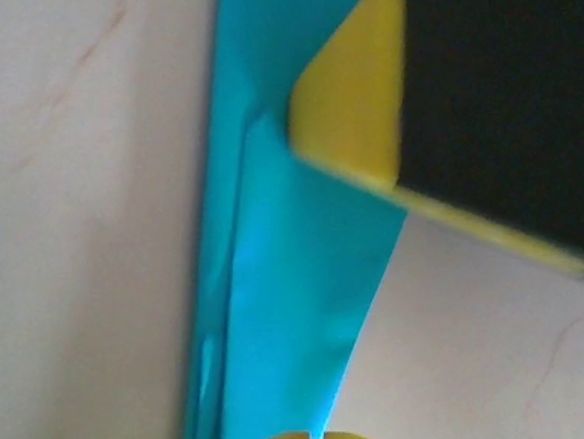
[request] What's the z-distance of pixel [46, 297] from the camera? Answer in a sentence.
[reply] The camera depth at pixel [46, 297] is 9.8 cm.
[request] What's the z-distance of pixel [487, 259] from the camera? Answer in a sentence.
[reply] The camera depth at pixel [487, 259] is 16.8 cm.
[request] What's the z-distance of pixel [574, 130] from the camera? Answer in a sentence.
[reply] The camera depth at pixel [574, 130] is 7.9 cm.
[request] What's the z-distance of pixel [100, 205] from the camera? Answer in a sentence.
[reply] The camera depth at pixel [100, 205] is 10.4 cm.
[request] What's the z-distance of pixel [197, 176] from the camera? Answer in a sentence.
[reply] The camera depth at pixel [197, 176] is 11.4 cm.
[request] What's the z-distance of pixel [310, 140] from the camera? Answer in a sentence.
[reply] The camera depth at pixel [310, 140] is 11.4 cm.
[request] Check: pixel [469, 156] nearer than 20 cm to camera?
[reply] Yep
